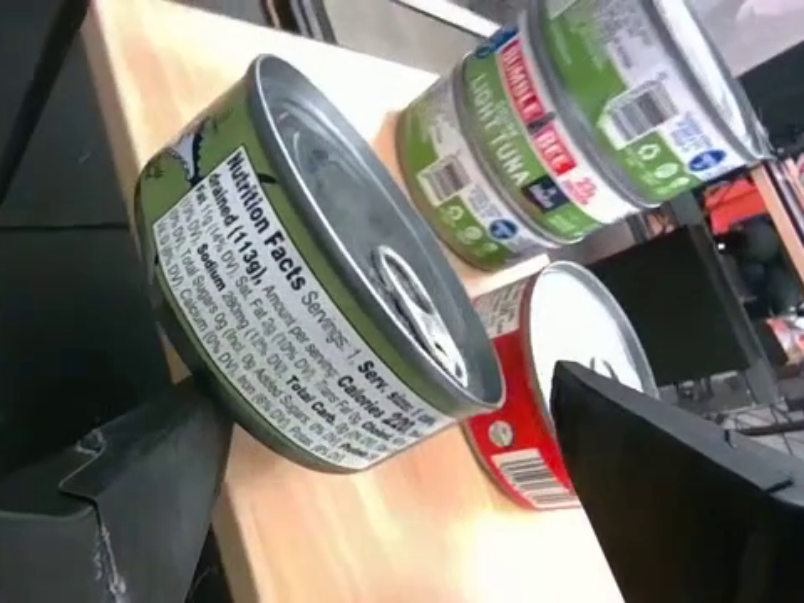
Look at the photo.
To grasp the green-labelled can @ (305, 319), the jaws have to slide left.
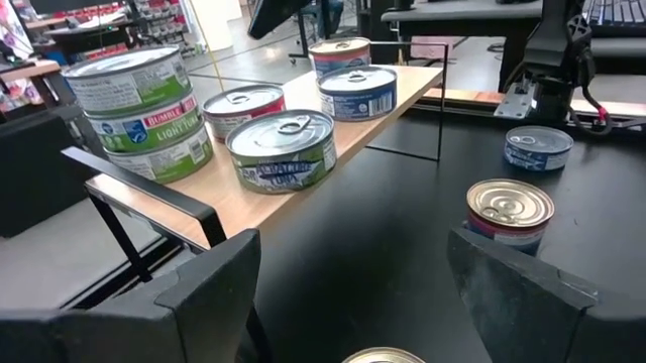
To grasp the red-labelled tin @ (243, 107), the jaws have to slide left.
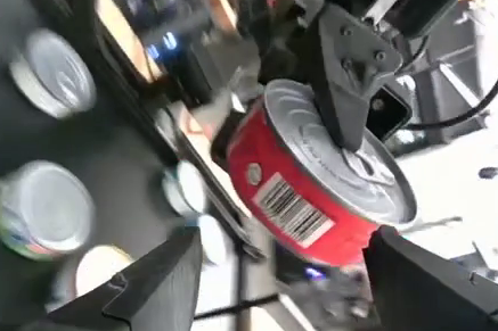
To grasp the red tin @ (320, 175), the jaws have to slide right.
